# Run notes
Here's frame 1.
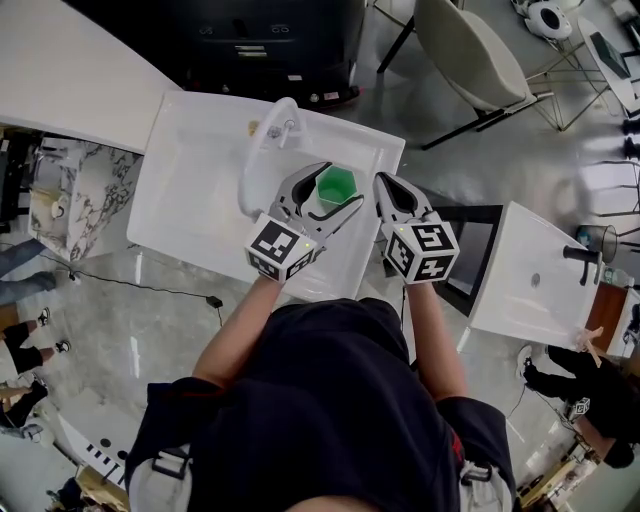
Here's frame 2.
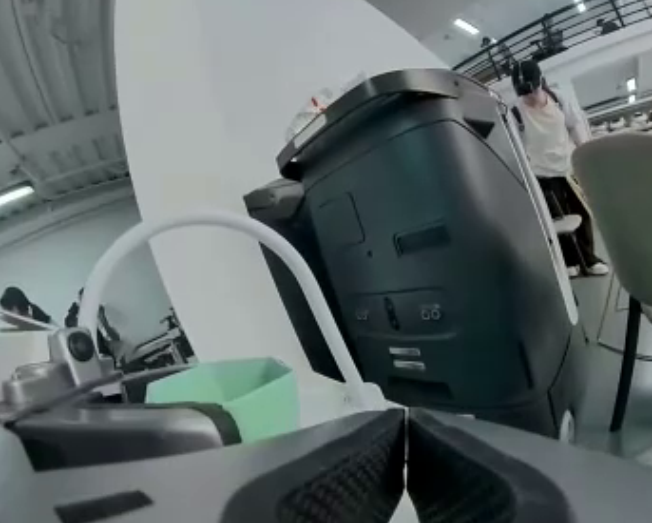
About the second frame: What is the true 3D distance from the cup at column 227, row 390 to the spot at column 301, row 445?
Around 3.6 inches.
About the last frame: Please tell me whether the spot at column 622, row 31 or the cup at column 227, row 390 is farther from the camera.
The spot at column 622, row 31.
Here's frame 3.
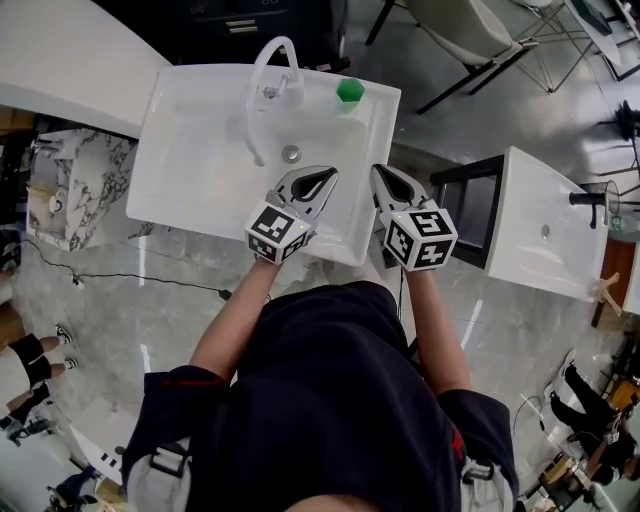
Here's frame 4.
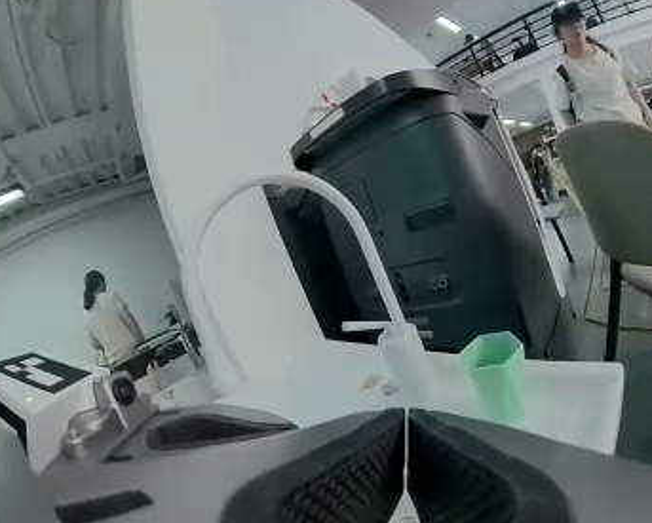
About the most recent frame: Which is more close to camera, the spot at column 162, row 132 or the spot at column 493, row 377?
The spot at column 493, row 377.
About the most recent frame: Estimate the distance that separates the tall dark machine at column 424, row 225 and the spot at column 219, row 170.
Around 20.3 inches.
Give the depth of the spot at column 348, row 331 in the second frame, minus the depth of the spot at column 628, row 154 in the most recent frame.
25.0 inches.
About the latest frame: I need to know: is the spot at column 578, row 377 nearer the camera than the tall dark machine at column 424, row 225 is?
Yes.
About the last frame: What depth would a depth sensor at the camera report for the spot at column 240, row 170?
Around 29.0 inches.
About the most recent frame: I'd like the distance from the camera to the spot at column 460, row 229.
Around 22.5 inches.
